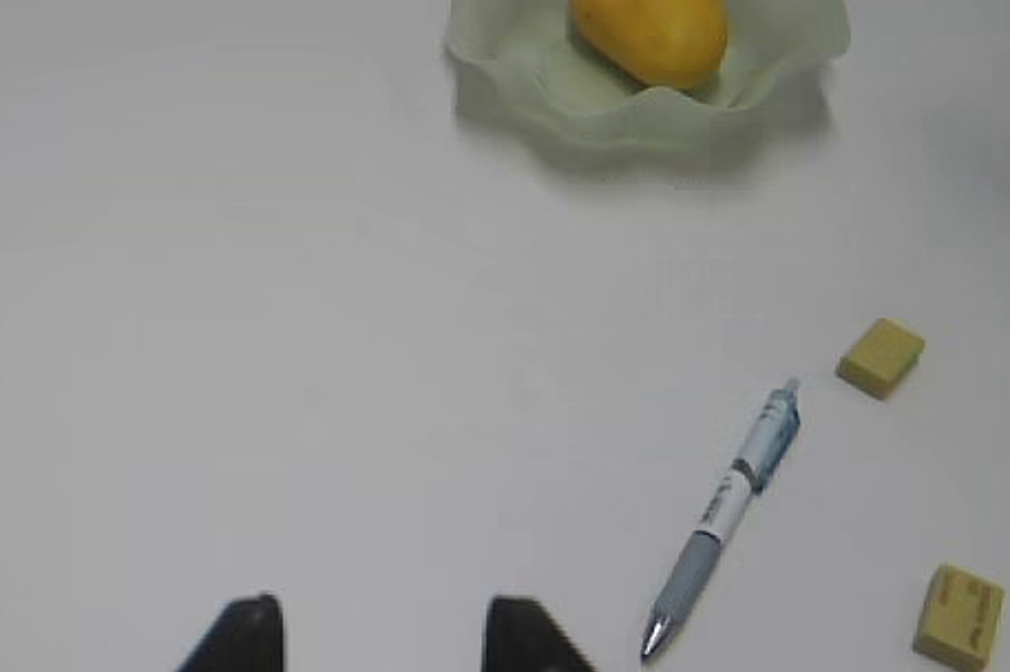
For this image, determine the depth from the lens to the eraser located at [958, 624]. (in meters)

Roughly 0.377 m from the viewpoint.

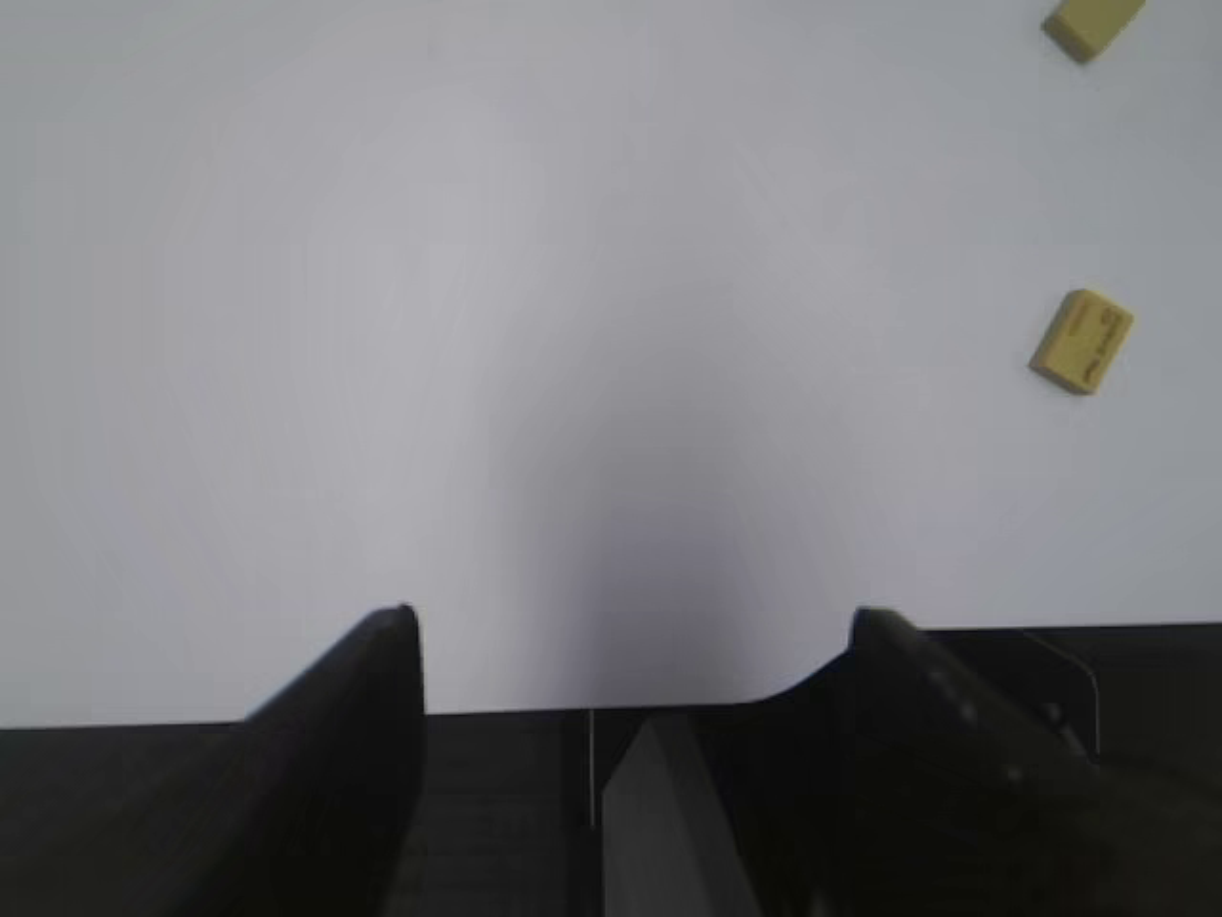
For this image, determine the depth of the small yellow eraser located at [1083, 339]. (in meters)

Roughly 0.327 m from the viewpoint.

